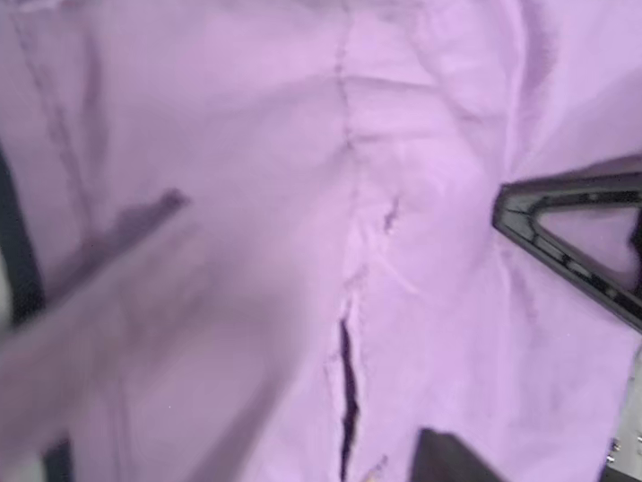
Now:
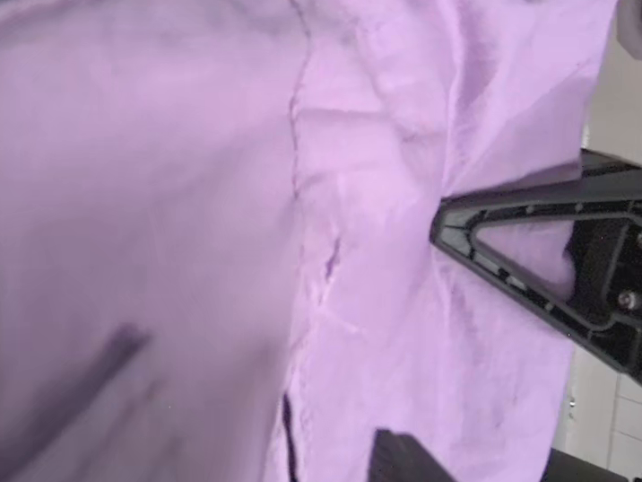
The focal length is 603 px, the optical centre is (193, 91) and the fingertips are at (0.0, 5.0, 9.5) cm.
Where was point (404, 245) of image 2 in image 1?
[465, 220]
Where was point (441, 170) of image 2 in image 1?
[502, 152]
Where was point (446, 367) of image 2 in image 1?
[506, 348]
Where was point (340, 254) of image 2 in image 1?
[399, 211]
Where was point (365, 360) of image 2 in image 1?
[425, 321]
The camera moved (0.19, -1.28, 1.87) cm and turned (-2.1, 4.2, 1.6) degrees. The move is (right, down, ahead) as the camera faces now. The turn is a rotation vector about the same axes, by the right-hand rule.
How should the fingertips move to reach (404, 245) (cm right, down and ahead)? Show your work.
In image 1: (465, 220)
Lens distortion: small
Corrected for the turn = (465, 220) rotated by (2.1, -4.2, -1.6) degrees = (415, 187)
Parallax in y = 187 − 245 = -58 px
Pixels from centre = 187 − 91 = 96 px
Depth = (focal length × move down − pixels from centre × move ahead) / parallax = (603 × (-1.28) − 96 × 1.87) / (-58) = (-771.84 − 179.52) / (-58) = -951.36 / (-58) = 16.4 cm
Right of the camera ≈ 5.8 cm
Down from the camera ≈ 3.9 cm
Offset = (right, down, depth) − fingertips = (5.8, 3.9, 16.4) − (0.0, 5.0, 9.5) = (5.8, -1.1, 6.9) cm
Between the fingers? no
